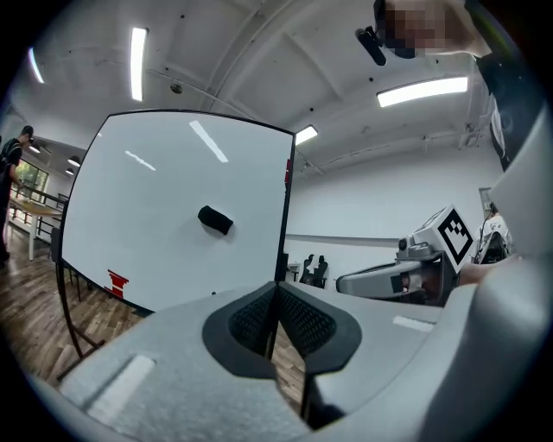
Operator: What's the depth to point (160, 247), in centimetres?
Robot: I'd estimate 37.4 centimetres.
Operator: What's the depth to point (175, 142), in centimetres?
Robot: It's about 43.8 centimetres away.
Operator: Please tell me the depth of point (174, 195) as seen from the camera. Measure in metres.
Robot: Its depth is about 0.414 metres.
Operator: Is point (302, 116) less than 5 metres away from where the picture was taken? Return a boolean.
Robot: True
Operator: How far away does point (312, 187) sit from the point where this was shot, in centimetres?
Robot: Close to 368.2 centimetres.
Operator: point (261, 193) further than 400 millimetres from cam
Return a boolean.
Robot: True
